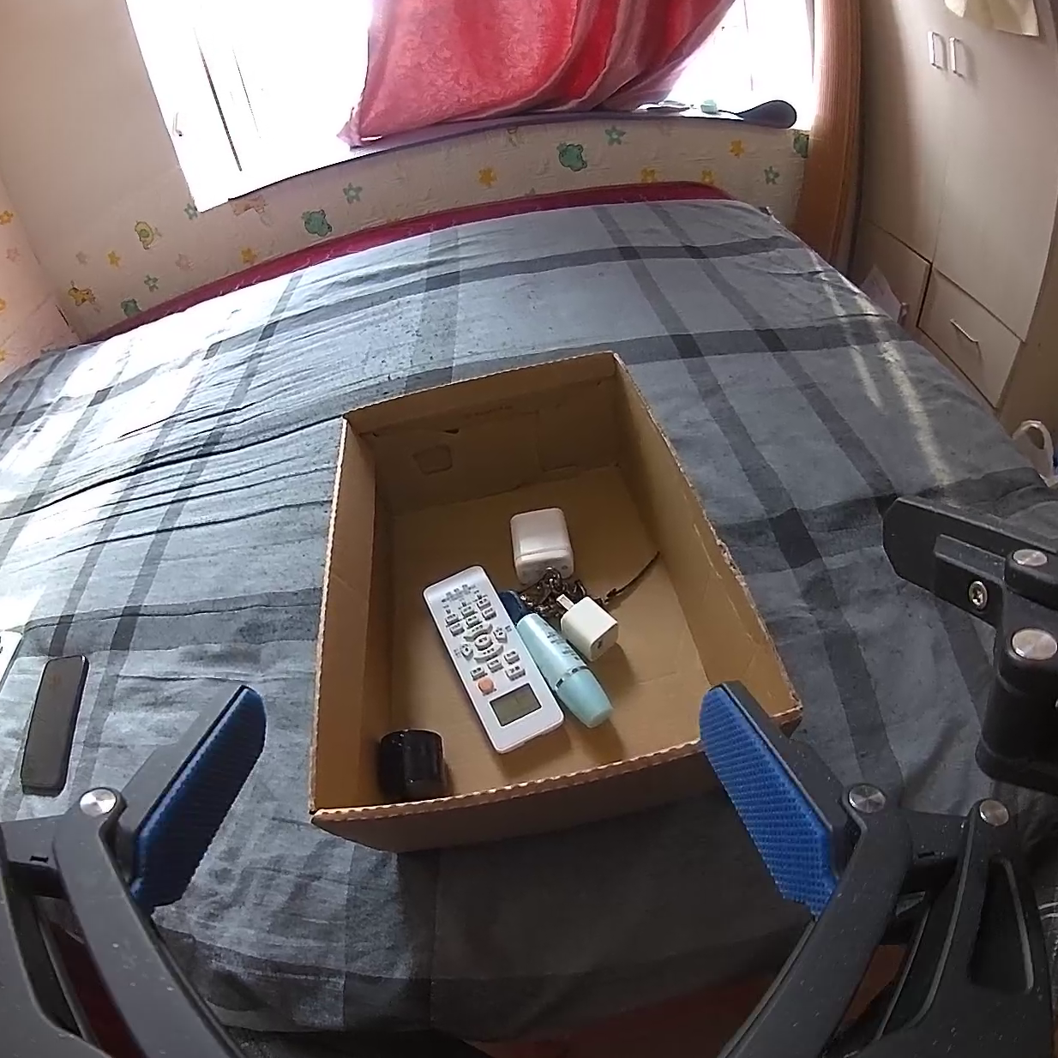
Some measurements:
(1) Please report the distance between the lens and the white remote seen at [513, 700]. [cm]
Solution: 32.2 cm
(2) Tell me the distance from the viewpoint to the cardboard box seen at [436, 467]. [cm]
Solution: 44.1 cm
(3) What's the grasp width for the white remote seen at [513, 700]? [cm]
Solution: 4.6 cm
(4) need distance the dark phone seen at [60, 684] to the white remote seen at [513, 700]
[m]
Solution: 0.460 m
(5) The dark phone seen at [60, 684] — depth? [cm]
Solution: 40.2 cm
